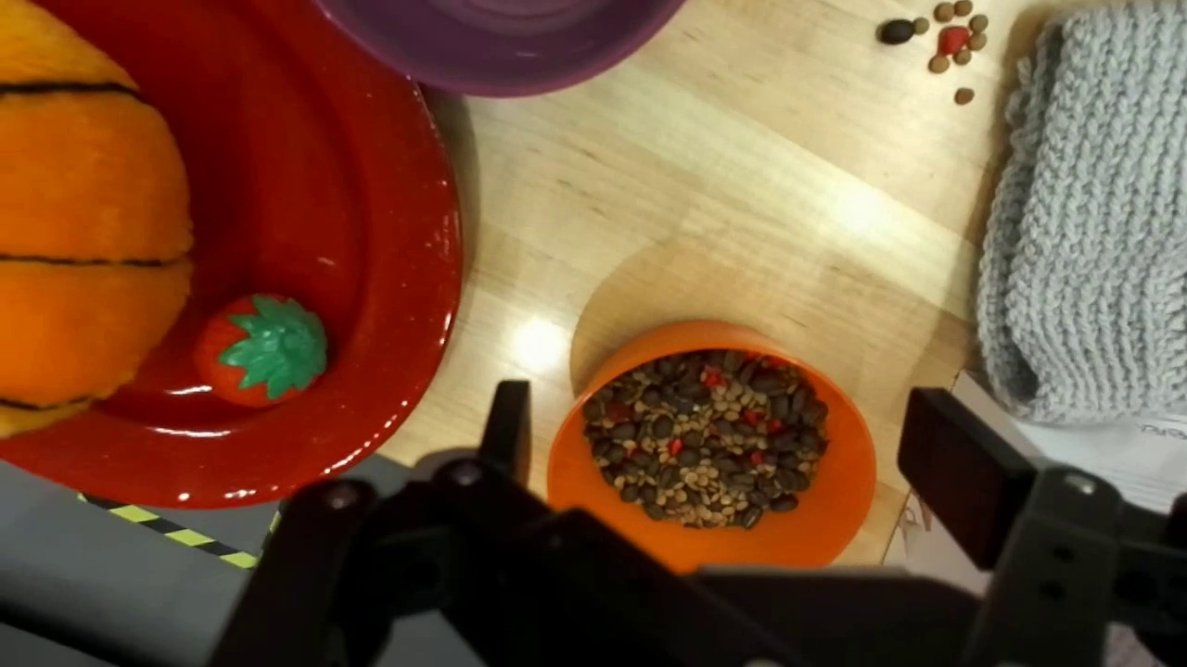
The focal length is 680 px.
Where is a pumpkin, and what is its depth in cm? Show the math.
Pixel: (84, 214)
Edge pixels: (96, 47), (96, 399)
Apparent size = 399 - 47 = 352 px
Real size ≈ 10.7 cm
Distance from the camera = focal length * real size / apparent size = 680 * 10.7 / 352 = 20.7 cm
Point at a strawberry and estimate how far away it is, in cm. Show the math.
Pixel: (270, 351)
Edge pixels: (233, 303), (291, 397)
Apparent size = sqrt((291 - 233)^2 + (397 - 303)^2) = 110 px
Real size ≈ 4.1 cm
Distance from the camera = focal length * real size / apparent size = 680 * 4.1 / 110 = 25.3 cm
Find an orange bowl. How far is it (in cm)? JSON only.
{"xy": [836, 483], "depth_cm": 26.6}
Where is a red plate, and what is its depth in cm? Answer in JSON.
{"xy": [404, 221], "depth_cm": 24.6}
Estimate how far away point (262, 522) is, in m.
1.607
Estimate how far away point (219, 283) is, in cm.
27.7
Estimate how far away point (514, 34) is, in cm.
21.4
